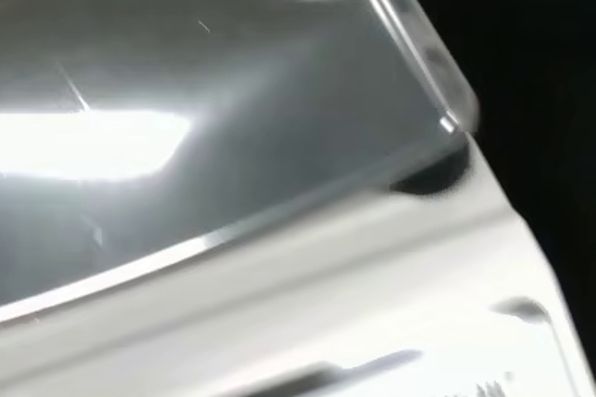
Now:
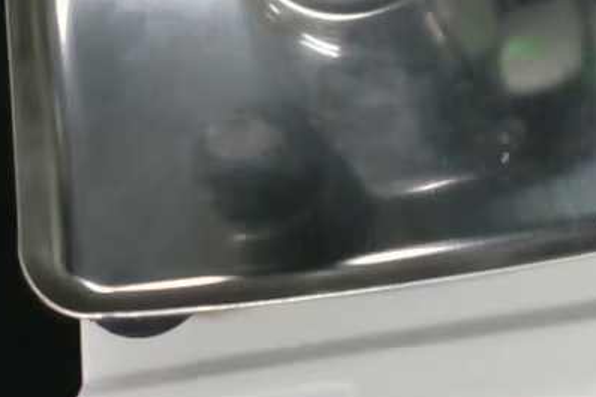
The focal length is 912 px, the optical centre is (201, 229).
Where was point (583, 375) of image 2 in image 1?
[168, 367]
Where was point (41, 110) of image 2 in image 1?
out of view
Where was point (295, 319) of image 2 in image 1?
out of view
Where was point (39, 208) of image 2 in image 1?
out of view
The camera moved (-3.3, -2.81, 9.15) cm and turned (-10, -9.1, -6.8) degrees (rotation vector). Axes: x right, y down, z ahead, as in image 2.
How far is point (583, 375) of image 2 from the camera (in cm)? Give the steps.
Match in image 1: (168, 367)
Lens distortion: small
Corrected for the turn = (168, 367) rotated by (10, 9.1, 6.8) degrees = (306, 211)
Parallax in x = 306 - 583 = -277 px
Pixels from centre = 306 - 201 = 105 px
Depth = (focal length * move right - pixels from centre * move ahead) / parallax = (912 * (-3.3) - 105 * 9.15) / (-277) = (-3009.6 - 960.75) / (-277) = -3970.35 / (-277) = 14.3 cm
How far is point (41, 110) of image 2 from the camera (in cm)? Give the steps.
Match in image 1: out of view, so can't triangulate
Depth: about 16.8 cm
